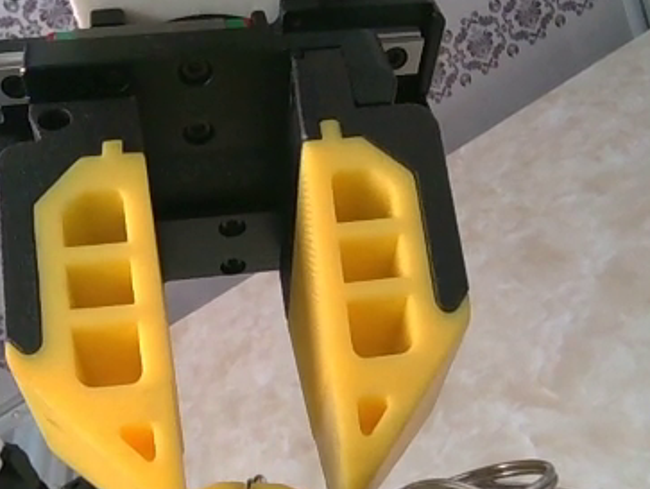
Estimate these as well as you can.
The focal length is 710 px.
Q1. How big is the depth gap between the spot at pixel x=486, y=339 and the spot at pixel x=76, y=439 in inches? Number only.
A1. 17.6

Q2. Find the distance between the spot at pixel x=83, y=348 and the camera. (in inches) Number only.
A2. 4.4

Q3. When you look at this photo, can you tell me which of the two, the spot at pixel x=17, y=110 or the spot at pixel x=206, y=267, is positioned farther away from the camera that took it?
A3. spot at pixel x=206, y=267

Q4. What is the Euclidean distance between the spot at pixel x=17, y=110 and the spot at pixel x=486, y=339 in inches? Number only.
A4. 18.2

